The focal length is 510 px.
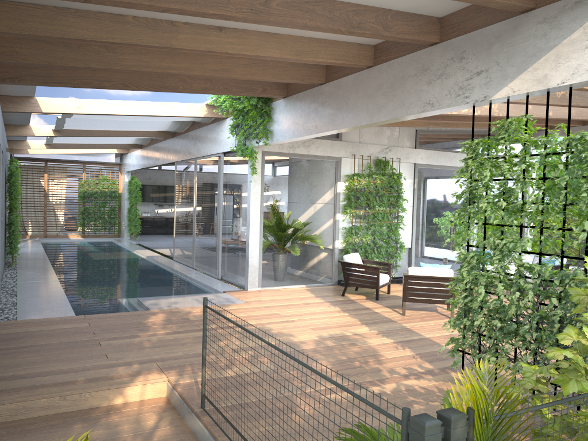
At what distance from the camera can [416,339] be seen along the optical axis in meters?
6.51

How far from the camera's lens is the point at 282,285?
32.9ft

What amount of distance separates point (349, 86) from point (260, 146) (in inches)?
122

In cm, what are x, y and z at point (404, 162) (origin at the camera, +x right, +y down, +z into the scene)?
(246, -128, 1134)

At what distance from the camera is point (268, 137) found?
8733 millimetres

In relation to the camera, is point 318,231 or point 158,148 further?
point 158,148

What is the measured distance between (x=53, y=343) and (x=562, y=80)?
581 centimetres

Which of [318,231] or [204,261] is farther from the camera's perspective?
[204,261]

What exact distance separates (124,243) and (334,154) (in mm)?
11325

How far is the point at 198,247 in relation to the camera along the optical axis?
12307 millimetres

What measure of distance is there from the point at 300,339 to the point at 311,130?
308 centimetres

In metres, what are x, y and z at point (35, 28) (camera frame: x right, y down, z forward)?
(-2.30, -1.71, 4.54)

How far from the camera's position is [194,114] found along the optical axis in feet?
33.8

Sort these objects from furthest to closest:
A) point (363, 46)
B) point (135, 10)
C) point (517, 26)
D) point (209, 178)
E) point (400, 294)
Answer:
point (209, 178)
point (400, 294)
point (363, 46)
point (135, 10)
point (517, 26)

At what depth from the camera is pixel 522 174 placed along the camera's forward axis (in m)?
4.51

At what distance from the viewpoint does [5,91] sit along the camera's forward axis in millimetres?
8371

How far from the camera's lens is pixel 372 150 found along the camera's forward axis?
428 inches

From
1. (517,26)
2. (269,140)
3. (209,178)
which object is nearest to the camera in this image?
(517,26)

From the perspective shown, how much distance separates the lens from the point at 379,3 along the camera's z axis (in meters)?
4.82

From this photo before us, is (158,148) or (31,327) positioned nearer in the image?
(31,327)

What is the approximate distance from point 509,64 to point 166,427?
169 inches

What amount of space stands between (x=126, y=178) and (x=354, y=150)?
12.8 metres

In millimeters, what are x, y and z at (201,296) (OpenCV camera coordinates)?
(-1627, 1335, 8935)
